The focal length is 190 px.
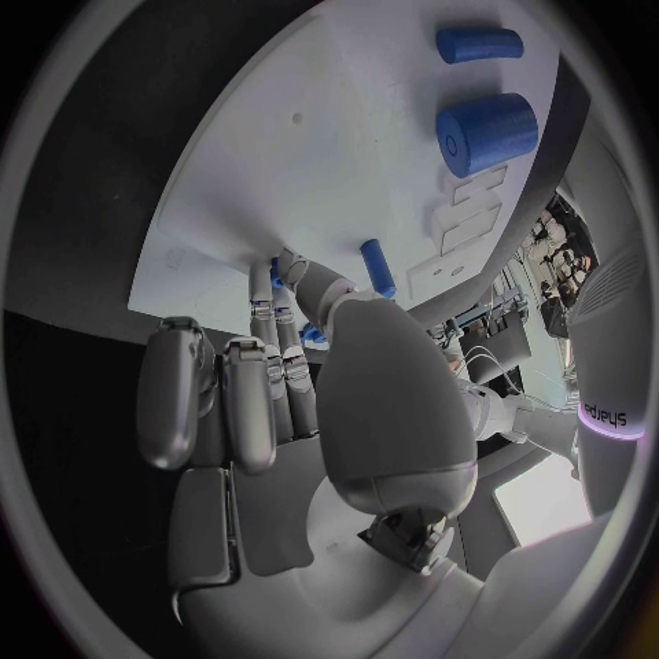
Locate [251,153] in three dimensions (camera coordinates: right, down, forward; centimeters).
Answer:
(-3.5, -6.8, 7.0)

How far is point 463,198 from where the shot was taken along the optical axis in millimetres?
108

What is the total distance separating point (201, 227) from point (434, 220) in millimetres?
183

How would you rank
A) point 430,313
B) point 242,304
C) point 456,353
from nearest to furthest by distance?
point 242,304 → point 430,313 → point 456,353

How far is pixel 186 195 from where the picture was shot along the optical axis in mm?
71

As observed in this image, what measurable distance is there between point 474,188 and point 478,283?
38.0cm

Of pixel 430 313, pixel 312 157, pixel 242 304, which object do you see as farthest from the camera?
pixel 430 313

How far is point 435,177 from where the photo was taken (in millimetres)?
105

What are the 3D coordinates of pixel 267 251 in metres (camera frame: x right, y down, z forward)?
(-0.043, -0.046, 0.130)

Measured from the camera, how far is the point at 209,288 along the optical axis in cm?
14.8

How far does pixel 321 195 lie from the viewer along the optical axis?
0.343 ft

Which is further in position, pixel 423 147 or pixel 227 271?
pixel 227 271

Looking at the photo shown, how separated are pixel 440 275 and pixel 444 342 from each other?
1.46 meters

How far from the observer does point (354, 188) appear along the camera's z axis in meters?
0.10

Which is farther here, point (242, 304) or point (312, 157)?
point (242, 304)

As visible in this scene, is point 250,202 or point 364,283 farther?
point 364,283

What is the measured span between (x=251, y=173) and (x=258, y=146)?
1.3cm

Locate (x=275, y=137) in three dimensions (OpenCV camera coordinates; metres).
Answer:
(-0.023, -0.072, 0.068)

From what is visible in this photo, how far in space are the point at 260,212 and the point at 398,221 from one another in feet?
0.36

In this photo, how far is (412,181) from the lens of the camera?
4.20 inches

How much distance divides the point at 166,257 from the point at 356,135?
0.14 meters

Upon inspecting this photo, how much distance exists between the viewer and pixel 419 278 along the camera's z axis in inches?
8.99

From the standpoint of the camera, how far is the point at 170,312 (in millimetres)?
150
